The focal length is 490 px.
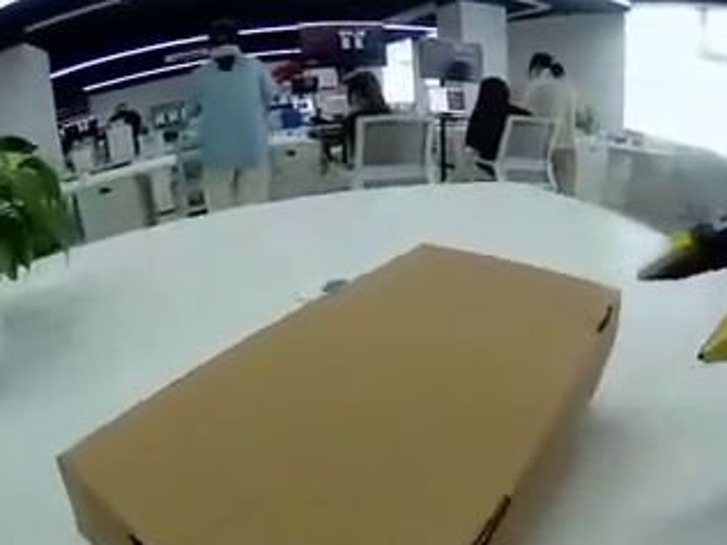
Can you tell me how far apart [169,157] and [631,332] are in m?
3.132

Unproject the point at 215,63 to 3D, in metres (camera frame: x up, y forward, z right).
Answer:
(1.206, 2.430, -0.775)

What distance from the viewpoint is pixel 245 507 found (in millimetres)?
130

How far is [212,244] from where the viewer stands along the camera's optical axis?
0.780m

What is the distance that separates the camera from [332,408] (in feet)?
0.578

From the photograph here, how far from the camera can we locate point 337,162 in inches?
113.69

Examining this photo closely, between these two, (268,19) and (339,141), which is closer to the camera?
(339,141)

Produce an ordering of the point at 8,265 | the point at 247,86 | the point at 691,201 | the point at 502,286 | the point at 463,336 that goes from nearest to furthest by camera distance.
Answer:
the point at 463,336 < the point at 502,286 < the point at 8,265 < the point at 247,86 < the point at 691,201

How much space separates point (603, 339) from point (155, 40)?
6.690 m

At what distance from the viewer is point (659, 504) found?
0.741 feet

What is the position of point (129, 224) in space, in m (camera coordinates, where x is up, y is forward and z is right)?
(0.384, 2.849, -1.457)

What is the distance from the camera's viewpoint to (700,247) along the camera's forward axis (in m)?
0.271

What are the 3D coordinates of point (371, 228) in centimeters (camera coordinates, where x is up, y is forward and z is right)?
(7.2, 78.8, 1.3)

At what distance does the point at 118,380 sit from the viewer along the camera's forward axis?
391mm

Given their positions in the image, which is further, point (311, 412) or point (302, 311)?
point (302, 311)

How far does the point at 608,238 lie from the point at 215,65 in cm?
233.0

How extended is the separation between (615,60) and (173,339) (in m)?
5.517

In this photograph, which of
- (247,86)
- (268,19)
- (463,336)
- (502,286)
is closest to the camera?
(463,336)

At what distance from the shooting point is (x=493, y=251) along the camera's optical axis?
0.663 m

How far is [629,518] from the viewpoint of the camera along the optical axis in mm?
219

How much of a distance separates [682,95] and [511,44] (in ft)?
8.362

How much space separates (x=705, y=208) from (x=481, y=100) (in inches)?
85.05

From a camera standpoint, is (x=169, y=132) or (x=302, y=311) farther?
(x=169, y=132)
